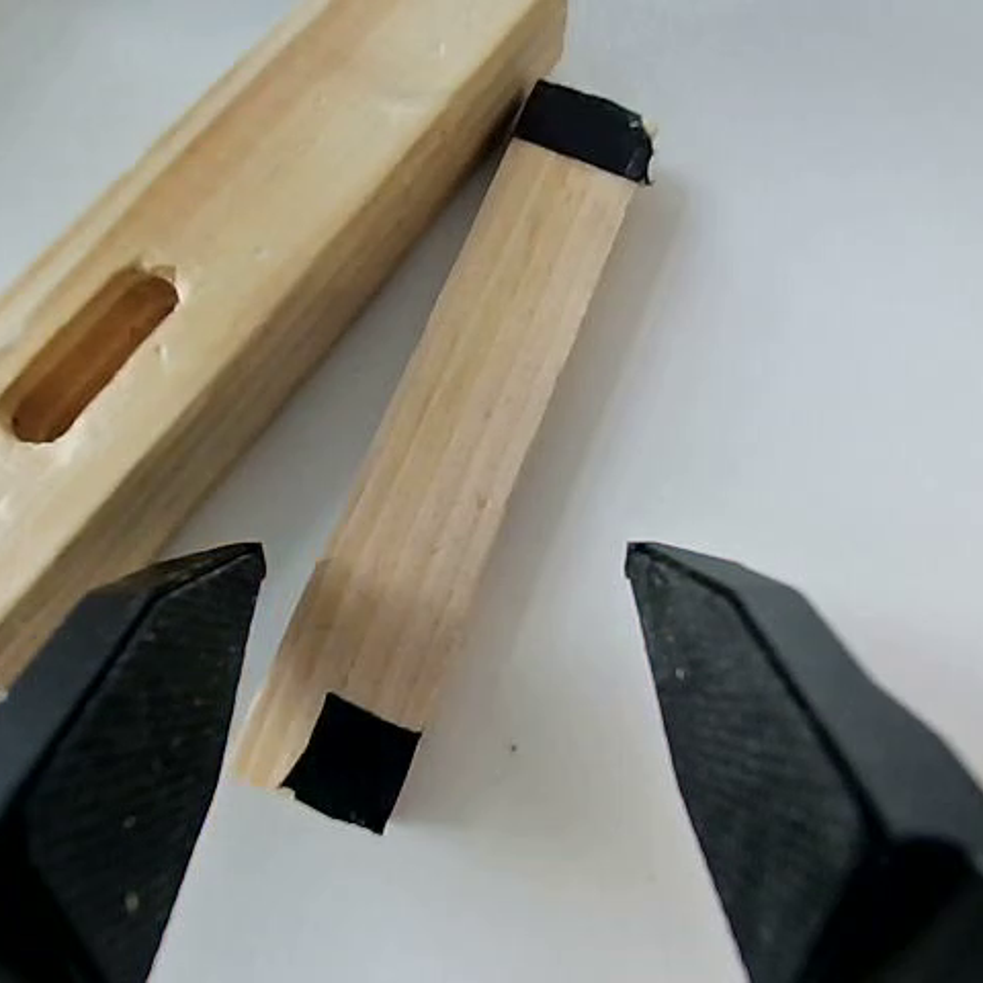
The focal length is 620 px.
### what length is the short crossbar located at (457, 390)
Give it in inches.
5.4 inches end to end.

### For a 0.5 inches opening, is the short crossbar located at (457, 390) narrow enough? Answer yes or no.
No.

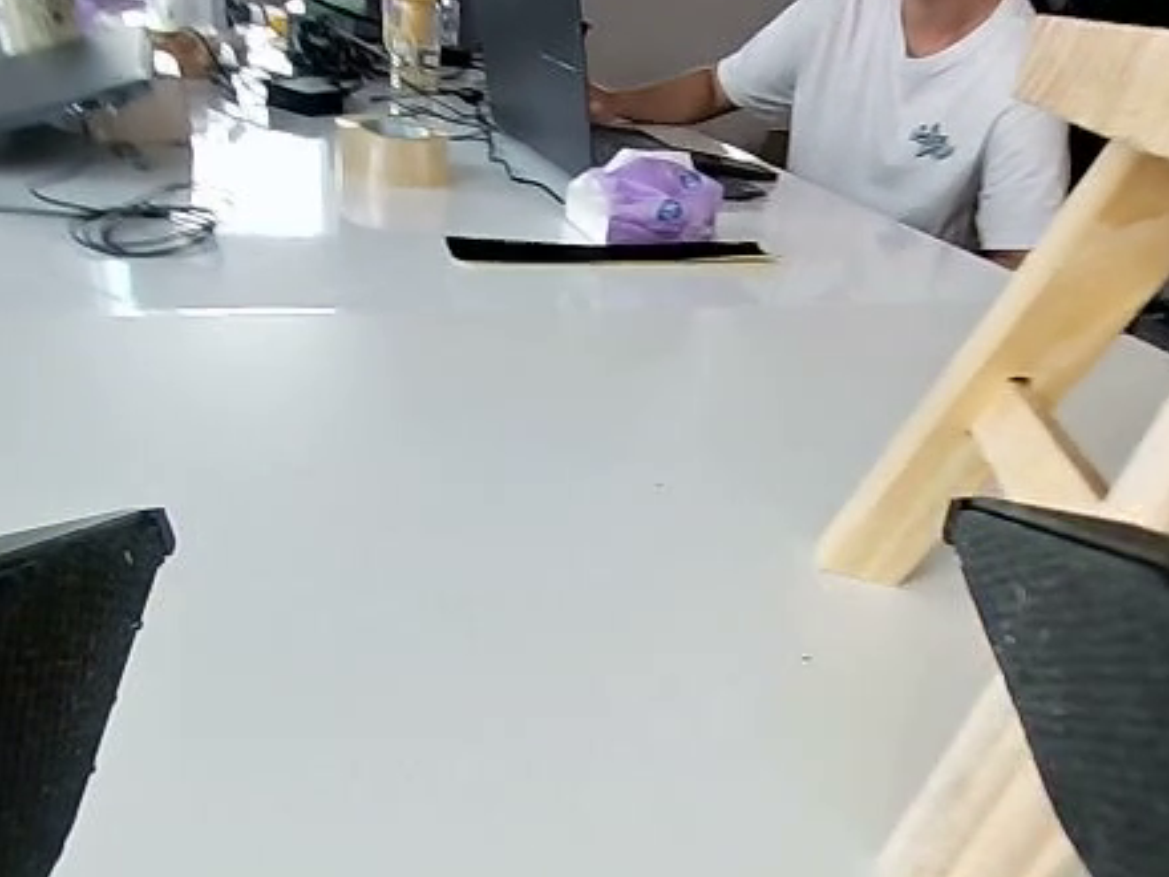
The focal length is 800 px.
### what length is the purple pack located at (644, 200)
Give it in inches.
5.7 inches end to end.

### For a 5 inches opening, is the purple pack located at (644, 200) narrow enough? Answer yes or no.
Yes.

